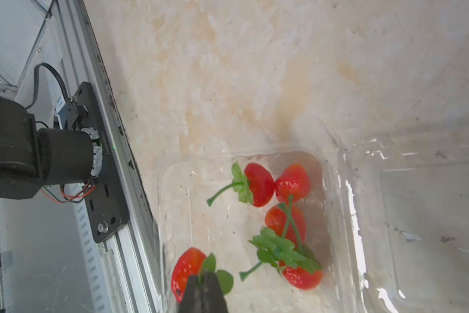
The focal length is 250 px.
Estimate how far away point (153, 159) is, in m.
0.265
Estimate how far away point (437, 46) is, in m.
0.131
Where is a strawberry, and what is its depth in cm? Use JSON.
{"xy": [292, 183], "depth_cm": 15.7}
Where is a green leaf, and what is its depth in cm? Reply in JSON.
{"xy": [209, 263], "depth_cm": 14.5}
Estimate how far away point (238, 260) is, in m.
0.195
